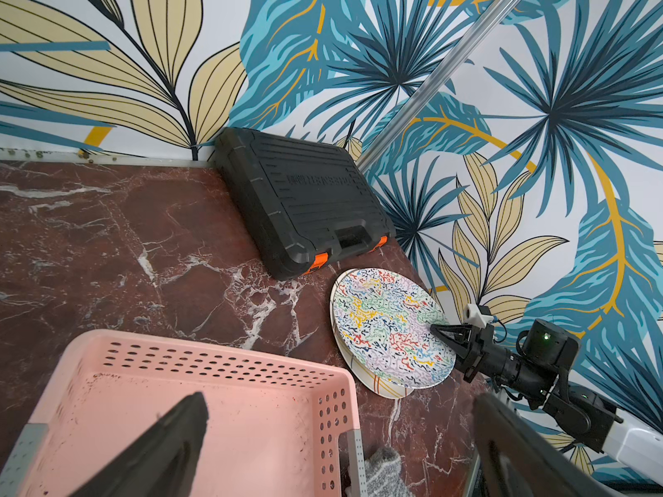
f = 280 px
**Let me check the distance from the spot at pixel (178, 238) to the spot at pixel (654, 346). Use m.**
0.935

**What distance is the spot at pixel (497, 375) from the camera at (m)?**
0.492

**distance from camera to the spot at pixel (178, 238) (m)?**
0.416

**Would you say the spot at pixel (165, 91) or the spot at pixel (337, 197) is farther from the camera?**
spot at pixel (337, 197)

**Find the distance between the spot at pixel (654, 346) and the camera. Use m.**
0.566

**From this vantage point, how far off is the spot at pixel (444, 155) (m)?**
0.769

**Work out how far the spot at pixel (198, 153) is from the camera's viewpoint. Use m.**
0.533

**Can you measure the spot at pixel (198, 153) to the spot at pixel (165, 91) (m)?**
0.134

